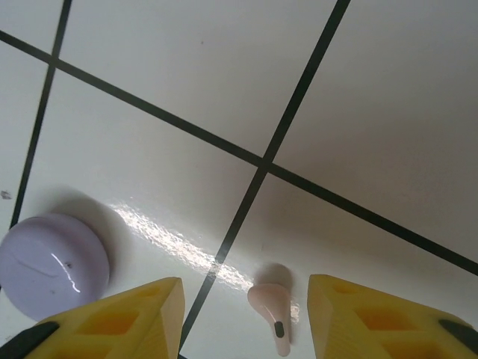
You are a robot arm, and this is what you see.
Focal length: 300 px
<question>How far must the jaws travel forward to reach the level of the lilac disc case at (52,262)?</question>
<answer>2.4 cm</answer>
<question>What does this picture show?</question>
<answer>It shows a gripper's yellow fingers over a tiled surface, with a small earbud-like item between them and a round lilac object to the left.</answer>
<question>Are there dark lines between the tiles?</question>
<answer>Yes, dark lines run between the pale tiles.</answer>
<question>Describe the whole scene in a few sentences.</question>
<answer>A pale tiled surface with dark grout lines is seen from above, with a streak of light reflected on it. A rounded lilac object sits at the left, and a small pale pinkish earbud-like item lies near the bottom. Two yellow gripper fingers reach in from the lower corners, on either side of the small item.</answer>
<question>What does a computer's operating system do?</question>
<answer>It manages the computer's hardware and lets other programs run.</answer>
